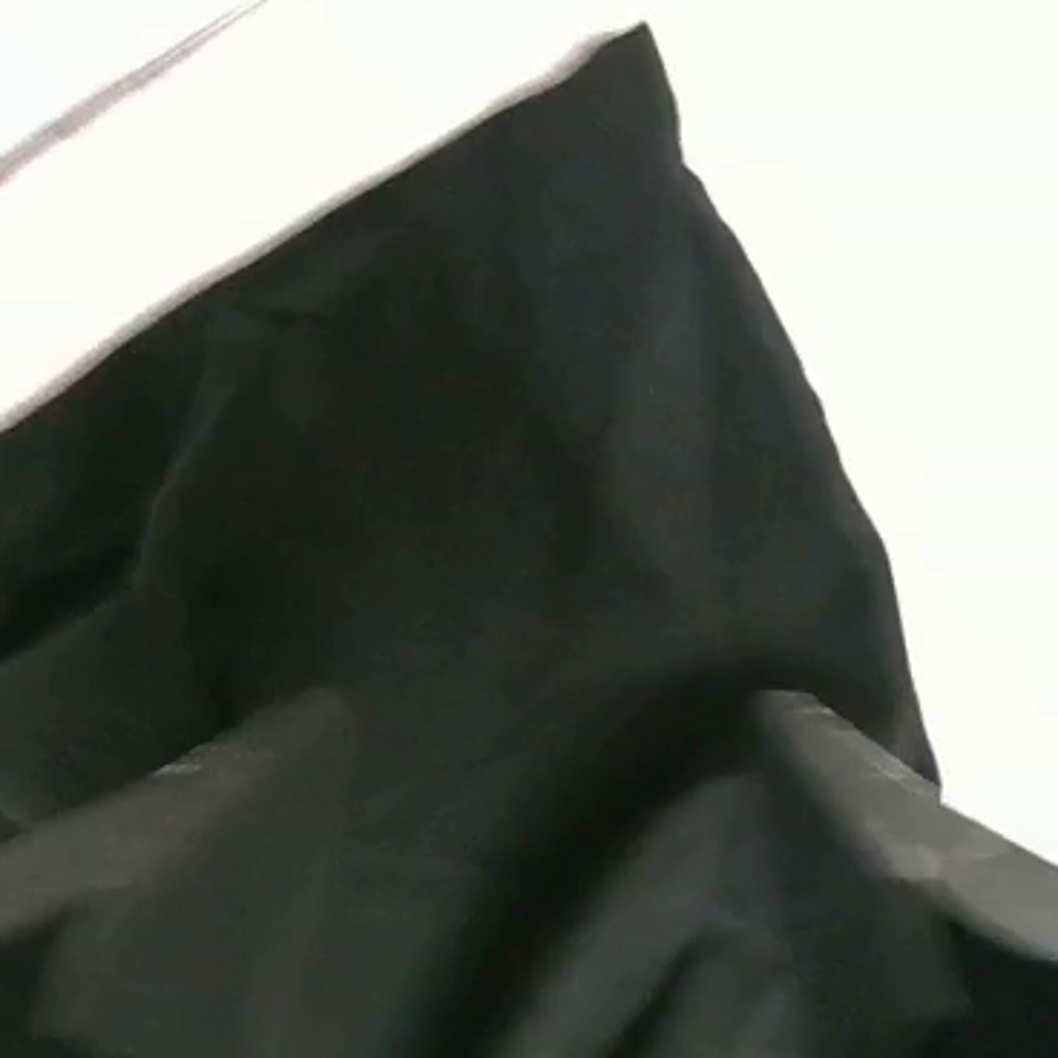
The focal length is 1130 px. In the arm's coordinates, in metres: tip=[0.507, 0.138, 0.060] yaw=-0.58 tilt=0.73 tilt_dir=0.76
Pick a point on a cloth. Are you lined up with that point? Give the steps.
Cloth: at (458, 464)
Where the gripper would land if it went straight down: (533, 662)
Gap right in the image ≈ -0.011 m
Gap up in the image ≈ 0.033 m
Image right, in the arm's axes = (cos(yaw), sin(yaw)) = (cos(-0.58), sin(-0.58)) = (0.836, -0.548)
Image up, in the arm's axes = (-sin(yaw), cos(yaw)) = (0.548, 0.836)
Move = gap right · image right + gap up · image up = -0.011 · (0.836, -0.548) + 0.033 · (0.548, 0.836) = (0.009, 0.034) m
Target = tip + move = (0.507, 0.138) + (0.009, 0.034) = (0.516, 0.172) m
Distance to move = √(0.009² + 0.034²) = 0.035 m
Lined up (within 0.02 m)? 0.035 ≥ 0.02, so no
